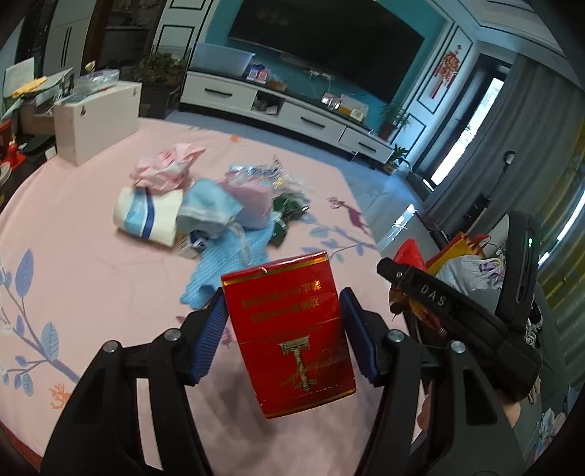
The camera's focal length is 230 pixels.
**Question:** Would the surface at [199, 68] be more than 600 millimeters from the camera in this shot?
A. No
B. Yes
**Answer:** B

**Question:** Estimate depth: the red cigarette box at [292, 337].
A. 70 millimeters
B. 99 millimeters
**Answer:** B

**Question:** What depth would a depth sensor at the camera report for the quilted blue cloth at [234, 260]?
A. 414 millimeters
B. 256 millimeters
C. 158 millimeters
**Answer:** B

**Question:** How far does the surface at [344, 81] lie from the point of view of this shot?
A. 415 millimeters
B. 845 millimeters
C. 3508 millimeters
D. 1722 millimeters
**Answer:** D

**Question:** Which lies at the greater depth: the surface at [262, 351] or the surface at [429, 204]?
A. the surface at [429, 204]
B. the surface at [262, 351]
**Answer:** A

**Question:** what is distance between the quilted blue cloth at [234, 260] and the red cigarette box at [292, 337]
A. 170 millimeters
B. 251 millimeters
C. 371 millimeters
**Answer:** A

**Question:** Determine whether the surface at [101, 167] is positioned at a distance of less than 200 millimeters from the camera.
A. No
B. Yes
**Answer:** A

